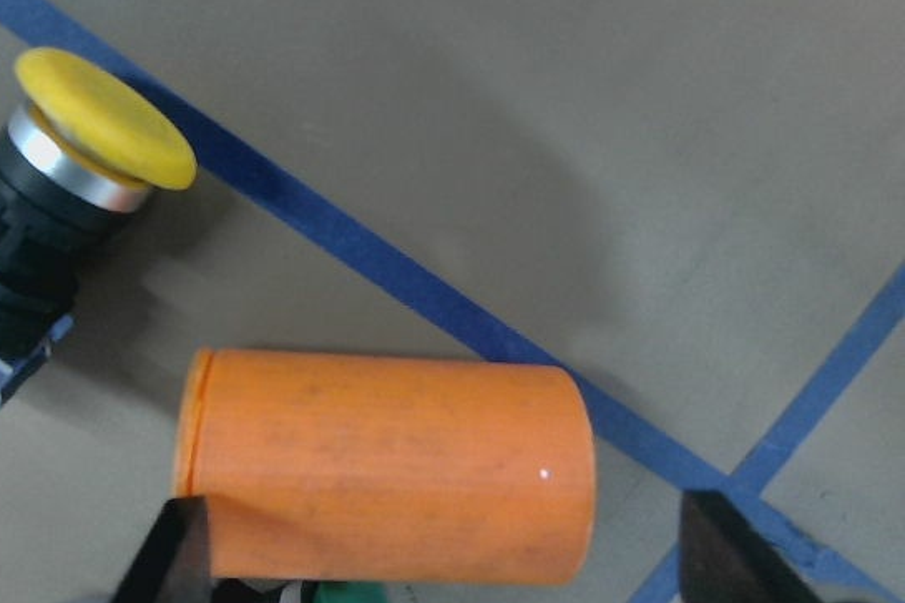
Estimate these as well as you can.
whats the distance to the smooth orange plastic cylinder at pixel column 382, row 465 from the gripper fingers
Around 2.2cm.
